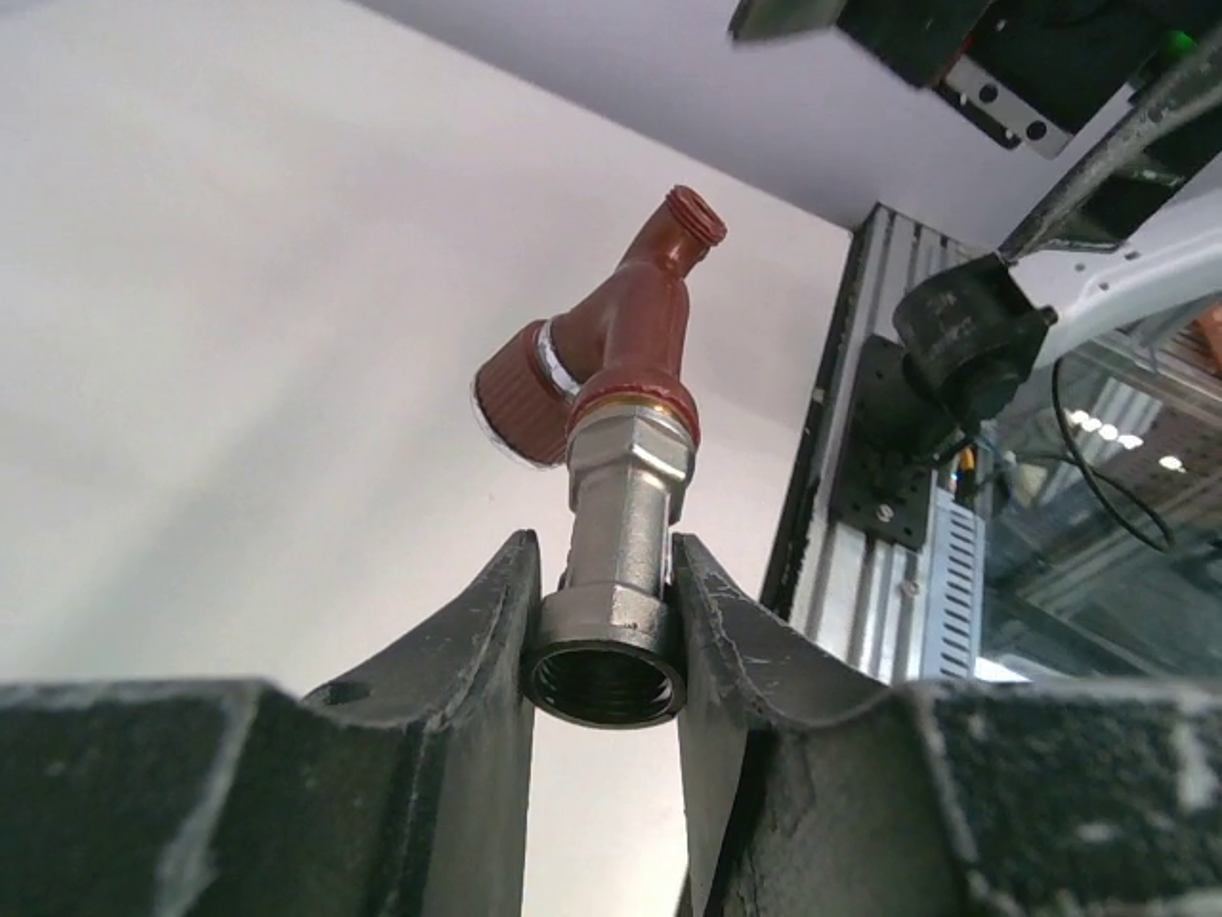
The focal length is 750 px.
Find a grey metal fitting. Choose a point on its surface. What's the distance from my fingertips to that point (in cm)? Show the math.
Where the fingertips would meet: at (605, 552), depth ≈ 14.9 cm
Grey metal fitting: at (621, 526), depth ≈ 12.7 cm
Forward = object depth - fingertip depth = 12.7 - 14.9 = -2.2 cm
Right of the fingertips ≈ 0.3 cm
Down from the fingertips ≈ -0.7 cm
Total distance = √(forward² + right² + down²) = √((-2.2)² + 0.3² + (-0.7)²) = 2.3 cm
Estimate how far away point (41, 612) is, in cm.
35.2
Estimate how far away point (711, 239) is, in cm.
20.4
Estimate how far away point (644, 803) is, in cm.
37.7
